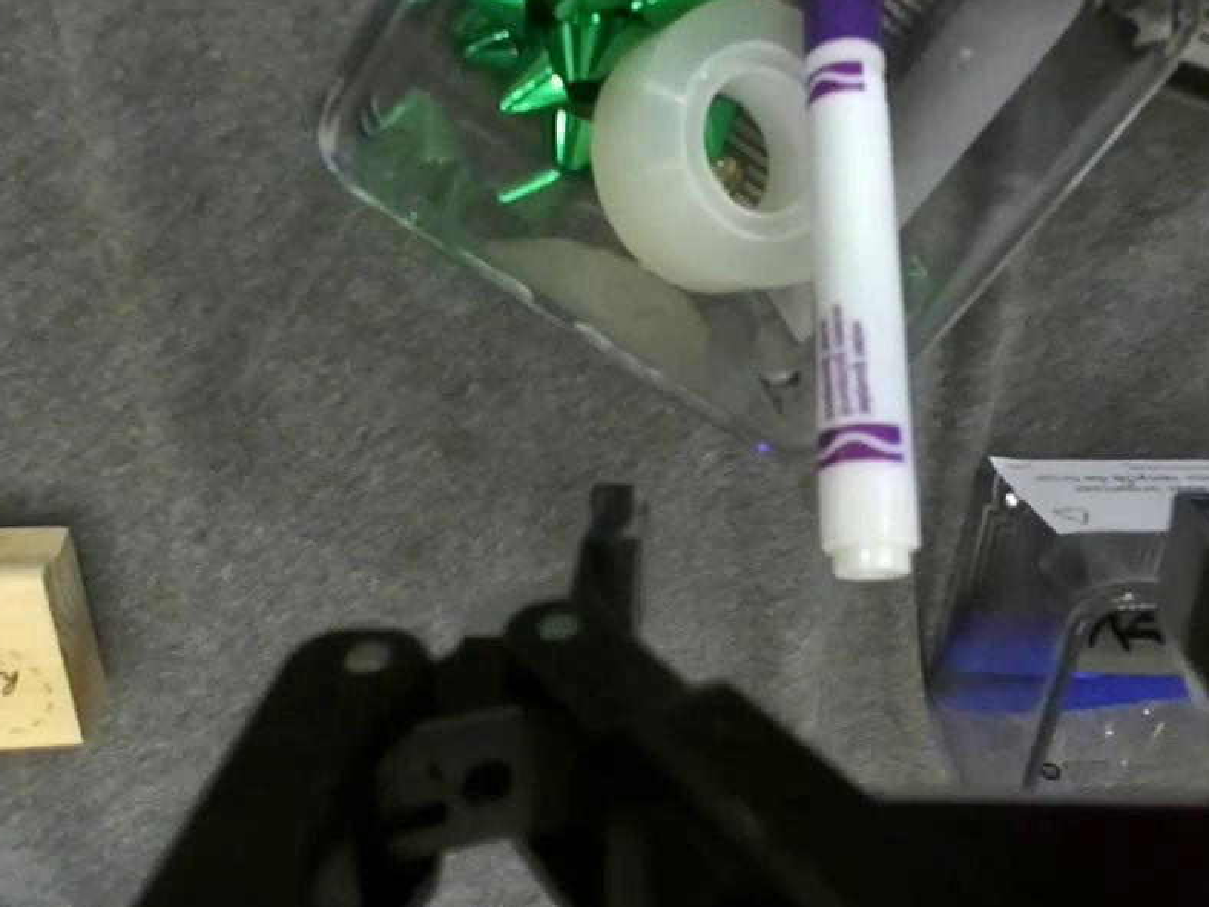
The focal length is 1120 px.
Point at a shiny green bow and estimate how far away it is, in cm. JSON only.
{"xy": [574, 9], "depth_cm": 20.9}
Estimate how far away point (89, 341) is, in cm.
24.9
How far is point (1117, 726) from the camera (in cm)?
32.4
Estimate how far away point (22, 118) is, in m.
0.228
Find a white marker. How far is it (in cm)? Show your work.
Pixel: (856, 275)
Edges: (812, 223), (900, 219)
Size in pixels = sqrt((900 - 812)**2 + (223 - 219)**2) = 88 px
True size ~ 1.5 cm
Depth = focal length * true size / size in pixels = 1120 * 1.5 / 88 = 19.1 cm
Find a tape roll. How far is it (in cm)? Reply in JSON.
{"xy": [651, 177], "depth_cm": 20.8}
